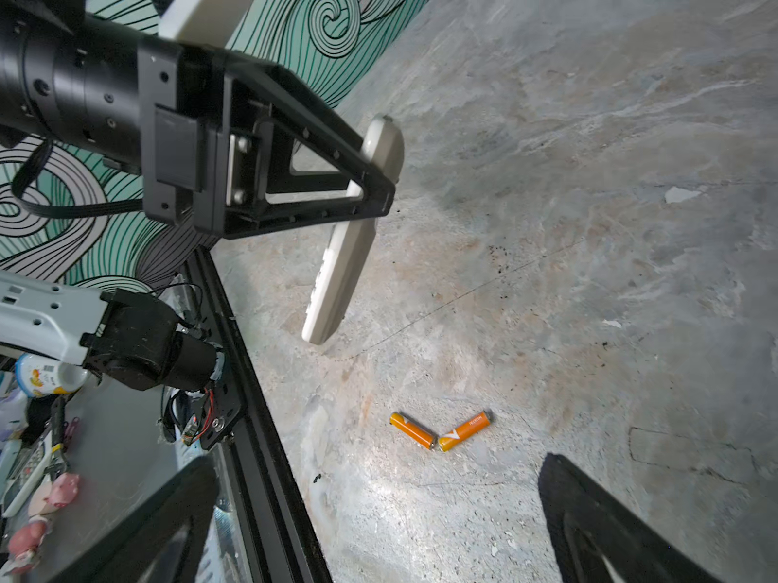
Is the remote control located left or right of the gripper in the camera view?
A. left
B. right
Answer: A
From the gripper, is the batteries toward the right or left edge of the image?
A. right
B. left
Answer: A
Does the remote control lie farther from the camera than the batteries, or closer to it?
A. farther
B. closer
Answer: B
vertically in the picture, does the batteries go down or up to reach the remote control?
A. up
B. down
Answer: A
